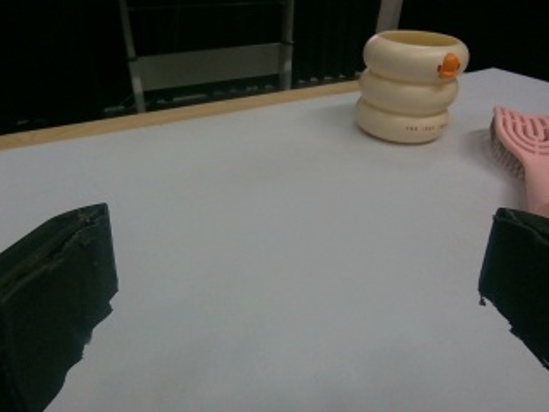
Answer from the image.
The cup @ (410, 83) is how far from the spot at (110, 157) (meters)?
0.305m
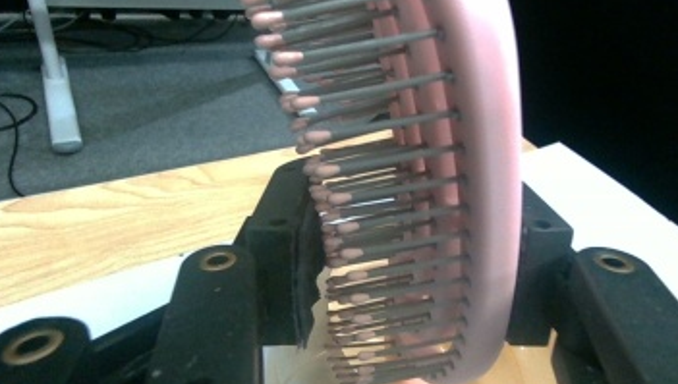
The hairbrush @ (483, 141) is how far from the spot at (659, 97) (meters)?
1.002m
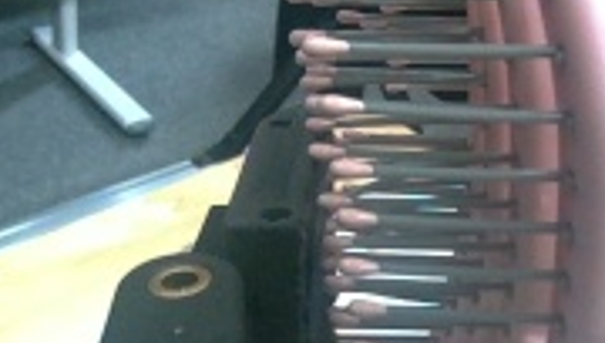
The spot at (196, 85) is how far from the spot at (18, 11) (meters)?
0.566m
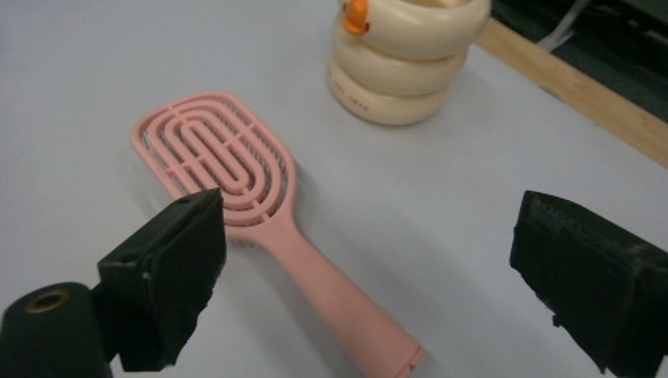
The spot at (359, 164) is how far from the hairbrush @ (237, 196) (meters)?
0.097m
